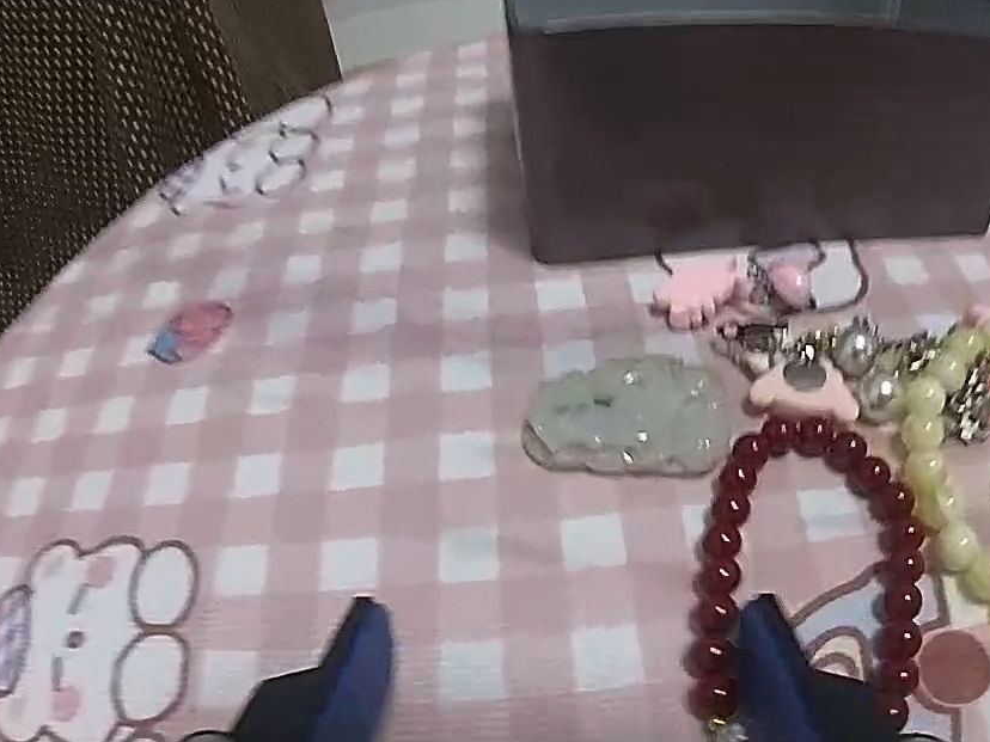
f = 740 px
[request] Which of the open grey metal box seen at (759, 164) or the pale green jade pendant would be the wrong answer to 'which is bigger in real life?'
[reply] The pale green jade pendant.
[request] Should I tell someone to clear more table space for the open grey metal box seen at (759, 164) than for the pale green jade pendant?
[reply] Yes.
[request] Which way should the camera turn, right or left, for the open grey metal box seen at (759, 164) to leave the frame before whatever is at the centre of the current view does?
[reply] Left.
